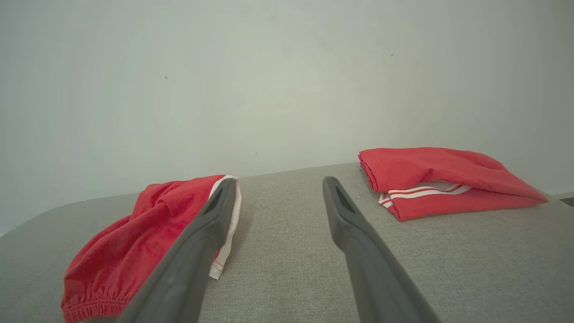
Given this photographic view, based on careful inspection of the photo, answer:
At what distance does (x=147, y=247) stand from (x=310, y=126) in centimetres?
48.5

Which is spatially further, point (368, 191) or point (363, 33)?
point (363, 33)

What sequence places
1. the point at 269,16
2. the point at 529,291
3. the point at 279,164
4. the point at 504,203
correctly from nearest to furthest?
the point at 529,291
the point at 504,203
the point at 269,16
the point at 279,164

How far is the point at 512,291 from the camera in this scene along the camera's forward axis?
0.597ft

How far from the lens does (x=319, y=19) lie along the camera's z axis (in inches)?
19.74

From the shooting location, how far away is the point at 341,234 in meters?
0.084

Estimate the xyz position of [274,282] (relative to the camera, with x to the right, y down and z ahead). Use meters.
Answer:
(-0.014, 0.108, 0.225)

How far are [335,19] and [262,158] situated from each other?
38.9cm

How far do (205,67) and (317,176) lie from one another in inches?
16.03

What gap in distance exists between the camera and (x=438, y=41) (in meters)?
0.506

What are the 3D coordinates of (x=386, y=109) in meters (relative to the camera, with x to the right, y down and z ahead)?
(0.258, -0.182, 0.573)

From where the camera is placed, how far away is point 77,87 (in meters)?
0.586

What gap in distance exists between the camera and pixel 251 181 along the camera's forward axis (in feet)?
1.493

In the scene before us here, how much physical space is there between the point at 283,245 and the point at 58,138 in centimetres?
83.2

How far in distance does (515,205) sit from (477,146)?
425 millimetres

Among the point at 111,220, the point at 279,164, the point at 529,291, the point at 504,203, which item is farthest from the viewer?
the point at 279,164

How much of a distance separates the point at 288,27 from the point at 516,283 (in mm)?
594

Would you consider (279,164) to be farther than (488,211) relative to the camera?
Yes

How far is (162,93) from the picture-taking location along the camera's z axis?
584mm

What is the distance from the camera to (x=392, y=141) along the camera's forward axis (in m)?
0.603

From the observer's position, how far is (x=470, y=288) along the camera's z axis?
19.0 centimetres

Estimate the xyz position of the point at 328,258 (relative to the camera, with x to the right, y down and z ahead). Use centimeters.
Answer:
(4.4, 8.8, 24.2)

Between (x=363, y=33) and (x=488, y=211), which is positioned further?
(x=363, y=33)
